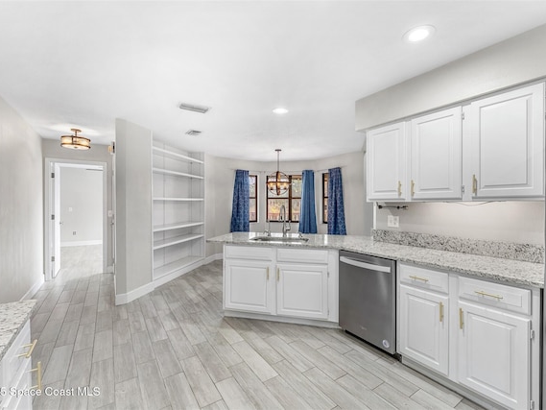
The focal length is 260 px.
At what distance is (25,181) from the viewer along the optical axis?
3641mm

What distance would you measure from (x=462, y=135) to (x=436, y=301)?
130cm

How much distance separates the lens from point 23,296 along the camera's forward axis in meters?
3.55

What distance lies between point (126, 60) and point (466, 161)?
9.15ft

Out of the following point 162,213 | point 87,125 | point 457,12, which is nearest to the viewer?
point 457,12

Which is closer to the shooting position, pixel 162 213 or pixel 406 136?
pixel 406 136

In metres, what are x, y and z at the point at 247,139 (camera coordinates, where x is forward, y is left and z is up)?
(4.60, 0.45, 1.14)

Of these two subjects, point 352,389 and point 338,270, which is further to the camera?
point 338,270

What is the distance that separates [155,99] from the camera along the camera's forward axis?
2.87 meters

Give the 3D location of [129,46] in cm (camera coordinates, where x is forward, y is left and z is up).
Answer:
(189, 102, 113)

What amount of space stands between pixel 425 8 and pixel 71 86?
117 inches

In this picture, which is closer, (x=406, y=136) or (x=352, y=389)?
(x=352, y=389)

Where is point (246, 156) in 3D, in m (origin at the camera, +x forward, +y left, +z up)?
(6.27, 0.63, 1.15)

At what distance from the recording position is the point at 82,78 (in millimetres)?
2361

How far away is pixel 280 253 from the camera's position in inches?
115

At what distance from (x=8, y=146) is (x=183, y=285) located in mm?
2844

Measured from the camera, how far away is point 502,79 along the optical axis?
5.96ft

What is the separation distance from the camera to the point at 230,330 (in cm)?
284

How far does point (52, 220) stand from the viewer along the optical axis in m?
4.76

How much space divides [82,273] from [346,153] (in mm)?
6036

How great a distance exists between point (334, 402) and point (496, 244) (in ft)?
5.78

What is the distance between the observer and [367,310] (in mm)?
2435

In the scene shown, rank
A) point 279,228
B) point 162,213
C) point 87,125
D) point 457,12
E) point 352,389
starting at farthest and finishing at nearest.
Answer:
point 279,228
point 162,213
point 87,125
point 352,389
point 457,12
